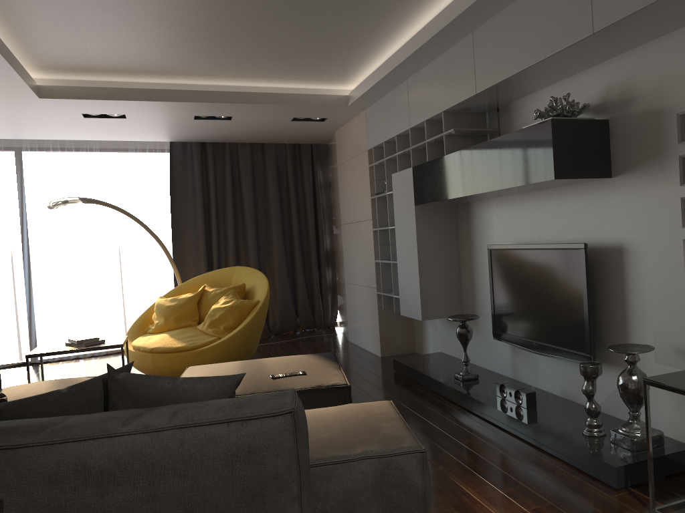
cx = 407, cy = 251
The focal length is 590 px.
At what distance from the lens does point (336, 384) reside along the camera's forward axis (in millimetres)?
3369

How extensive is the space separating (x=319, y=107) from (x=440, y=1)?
7.21 feet

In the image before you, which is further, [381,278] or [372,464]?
[381,278]

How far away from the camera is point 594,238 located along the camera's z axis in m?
3.40

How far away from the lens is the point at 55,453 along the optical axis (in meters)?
1.74

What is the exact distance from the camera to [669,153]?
2.85m

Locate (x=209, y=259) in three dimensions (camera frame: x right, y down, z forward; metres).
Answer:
(-2.48, 0.11, 7.39)

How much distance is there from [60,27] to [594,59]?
3321 millimetres

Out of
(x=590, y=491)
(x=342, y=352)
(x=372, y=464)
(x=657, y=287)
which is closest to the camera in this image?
(x=372, y=464)

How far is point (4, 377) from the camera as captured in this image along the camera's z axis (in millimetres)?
6101

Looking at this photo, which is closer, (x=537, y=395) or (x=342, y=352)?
(x=537, y=395)

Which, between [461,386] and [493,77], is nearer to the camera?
[493,77]

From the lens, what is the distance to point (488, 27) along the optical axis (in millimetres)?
3598

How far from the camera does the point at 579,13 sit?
9.24ft

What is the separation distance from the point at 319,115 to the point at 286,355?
2.58m

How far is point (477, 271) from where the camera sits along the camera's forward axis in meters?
4.74

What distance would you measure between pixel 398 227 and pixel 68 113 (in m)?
3.14

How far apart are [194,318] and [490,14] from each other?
3945mm

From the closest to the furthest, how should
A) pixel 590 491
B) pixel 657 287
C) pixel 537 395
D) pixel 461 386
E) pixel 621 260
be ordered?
pixel 590 491 < pixel 657 287 < pixel 621 260 < pixel 537 395 < pixel 461 386

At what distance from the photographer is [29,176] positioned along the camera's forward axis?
22.0 feet

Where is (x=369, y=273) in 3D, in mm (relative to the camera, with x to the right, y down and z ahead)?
(-392, 238, 6120)

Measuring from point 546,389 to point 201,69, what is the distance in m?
3.69

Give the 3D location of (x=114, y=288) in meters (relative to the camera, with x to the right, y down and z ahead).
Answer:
(-3.55, 0.46, 7.13)
